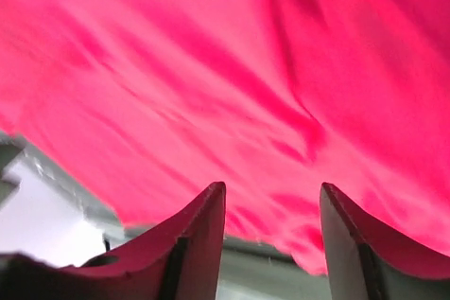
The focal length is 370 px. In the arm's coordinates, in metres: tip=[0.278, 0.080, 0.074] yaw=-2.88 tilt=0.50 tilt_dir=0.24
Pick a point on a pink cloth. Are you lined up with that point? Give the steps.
Pink cloth: at (279, 53)
Going straight down, the gripper lands at: (332, 97)
Offset right in the picture ≈ -0.028 m
Offset up in the picture ≈ 0.021 m
Picture right, in the arm's axes = (cos(yaw), sin(yaw)) = (cos(-2.88), sin(-2.88)) = (-0.966, -0.259)
Picture up, in the arm's axes = (-sin(yaw), cos(yaw)) = (0.259, -0.966)
Move = offset right × picture right + offset up × picture up = -0.028 × (-0.966, -0.259) + 0.021 × (0.259, -0.966) = (0.032, -0.013) m
Goal = tip + move = (0.278, 0.080) + (0.032, -0.013) = (0.310, 0.067) m
Distance to move = √(0.032² + (-0.013)²) = 0.035 m
Lined up (within 0.02 m)? 0.035 ≥ 0.02, so no
